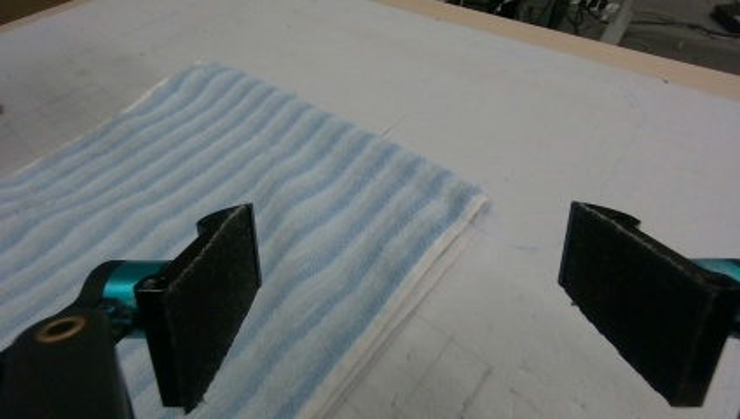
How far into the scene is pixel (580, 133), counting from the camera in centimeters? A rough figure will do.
25
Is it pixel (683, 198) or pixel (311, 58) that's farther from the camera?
pixel (311, 58)
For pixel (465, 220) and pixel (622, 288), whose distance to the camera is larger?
pixel (465, 220)
